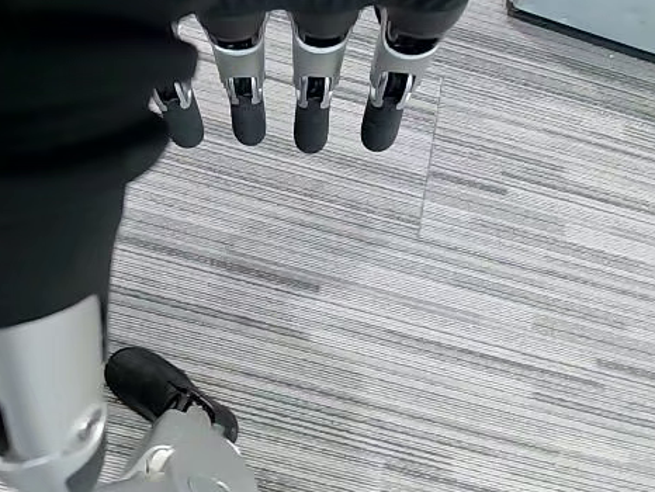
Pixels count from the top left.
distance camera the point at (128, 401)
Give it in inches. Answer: 19.8
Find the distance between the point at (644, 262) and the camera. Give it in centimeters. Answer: 71.7
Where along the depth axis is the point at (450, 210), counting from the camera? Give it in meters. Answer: 0.676
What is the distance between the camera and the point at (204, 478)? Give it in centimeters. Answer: 34.4
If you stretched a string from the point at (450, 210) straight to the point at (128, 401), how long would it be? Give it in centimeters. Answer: 50.6
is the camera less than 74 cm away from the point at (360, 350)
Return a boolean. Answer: True
